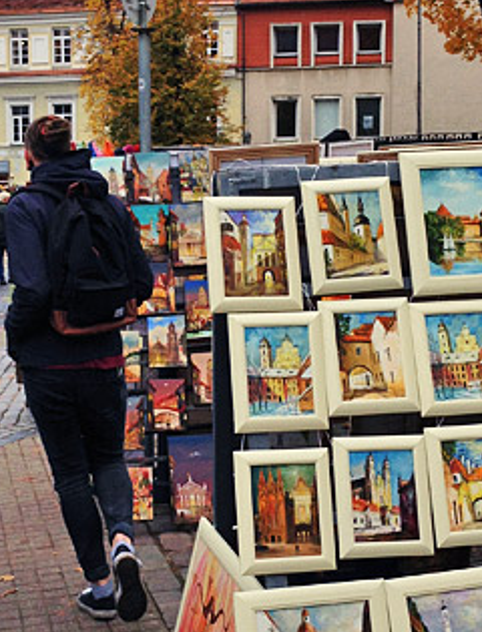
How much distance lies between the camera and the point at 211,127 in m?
38.0

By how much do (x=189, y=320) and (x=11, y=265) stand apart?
1860 mm

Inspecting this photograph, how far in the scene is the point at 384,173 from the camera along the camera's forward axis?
4.16 m

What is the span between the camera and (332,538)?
3786mm

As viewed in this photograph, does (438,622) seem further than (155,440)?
No

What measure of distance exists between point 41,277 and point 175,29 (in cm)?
3237

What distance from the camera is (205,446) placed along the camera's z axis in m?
6.89

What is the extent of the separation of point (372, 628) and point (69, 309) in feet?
6.77

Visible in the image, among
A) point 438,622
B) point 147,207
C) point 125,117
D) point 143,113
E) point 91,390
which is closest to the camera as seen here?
point 438,622

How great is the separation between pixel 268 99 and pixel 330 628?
48550 millimetres

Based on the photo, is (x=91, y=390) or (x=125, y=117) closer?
(x=91, y=390)

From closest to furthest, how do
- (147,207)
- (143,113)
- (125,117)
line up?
(147,207), (143,113), (125,117)

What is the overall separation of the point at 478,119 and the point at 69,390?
45.8 metres

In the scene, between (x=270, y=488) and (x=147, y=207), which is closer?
(x=270, y=488)

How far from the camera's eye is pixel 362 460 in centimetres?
380

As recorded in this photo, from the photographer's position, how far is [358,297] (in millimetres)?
4107

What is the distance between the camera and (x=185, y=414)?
697 cm

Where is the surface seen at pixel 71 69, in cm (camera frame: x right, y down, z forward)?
(-768, -1118, 5561)

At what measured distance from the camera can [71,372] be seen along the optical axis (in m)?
5.26

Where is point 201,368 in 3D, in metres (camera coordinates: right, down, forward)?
(-0.22, 0.29, 6.91)

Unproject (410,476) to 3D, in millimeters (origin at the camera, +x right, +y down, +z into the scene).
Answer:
(522, 495, 3821)

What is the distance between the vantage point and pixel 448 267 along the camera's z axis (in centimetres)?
398

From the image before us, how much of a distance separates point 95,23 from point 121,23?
0.83m
